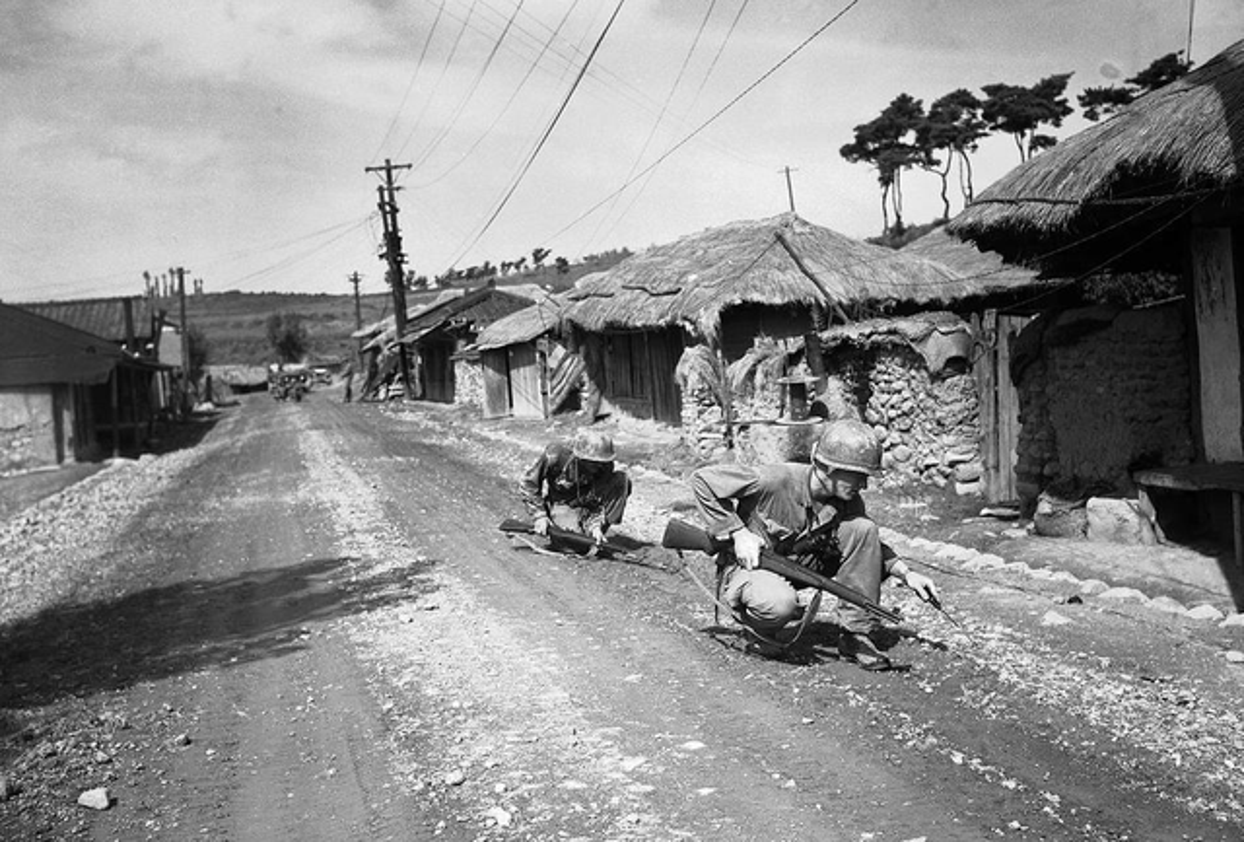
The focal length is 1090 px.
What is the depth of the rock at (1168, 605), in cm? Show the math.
Opposite edges: (1149, 600), (1186, 610)
Actual span ≈ 26.6 cm
Span in the image = √((1186 - 1149)² + (610 - 600)²) = 38 px
Depth = focal length × actual span / span in the image = 1090 × 26.6 / 38 = 763.0 cm
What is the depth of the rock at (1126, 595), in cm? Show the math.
Opposite edges: (1097, 595), (1149, 600)
Actual span ≈ 37.4 cm
Span in the image = √((1149 - 1097)² + (600 - 595)²) = 52 px
Depth = focal length × actual span / span in the image = 1090 × 37.4 / 52 = 784.0 cm
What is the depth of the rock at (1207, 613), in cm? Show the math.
Opposite edges: (1184, 613), (1224, 617)
Actual span ≈ 26.8 cm
Span in the image = √((1224 - 1184)² + (617 - 613)²) = 40 px
Depth = focal length × actual span / span in the image = 1090 × 26.8 / 40 = 730.3 cm
